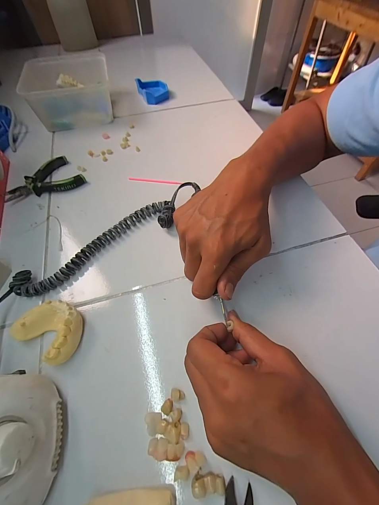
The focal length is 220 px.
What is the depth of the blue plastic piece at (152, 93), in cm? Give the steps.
Opposite edges: (137, 91), (169, 91)
Actual size across the view ~ 7.3 cm
Size in pixels = 169 - 137 = 32 px
Distance = focal length * actual size / size in pixels = 220 * 7.3 / 32 = 50.2 cm
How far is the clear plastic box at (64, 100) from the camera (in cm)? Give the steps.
Opposite edges: (16, 92), (108, 79)
Actual size across the view ~ 19.5 cm
Size in pixels = sqrt((108 - 16)**2 + (92 - 79)**2) = 93 px
Distance = focal length * actual size / size in pixels = 220 * 19.5 / 93 = 46.1 cm
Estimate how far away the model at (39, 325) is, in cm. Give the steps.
Opposite edges: (23, 314), (73, 354)
Actual size across the view ~ 6.8 cm
Size in pixels = sqrt((73 - 23)**2 + (354 - 314)**2) = 64 px
Distance = focal length * actual size / size in pixels = 220 * 6.8 / 64 = 23.4 cm
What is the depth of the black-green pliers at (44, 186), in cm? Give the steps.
Opposite edges: (6, 193), (85, 177)
Actual size across the view ~ 13.0 cm
Size in pixels = sqrt((85 - 6)**2 + (193 - 177)**2) = 81 px
Distance = focal length * actual size / size in pixels = 220 * 13.0 / 81 = 35.3 cm
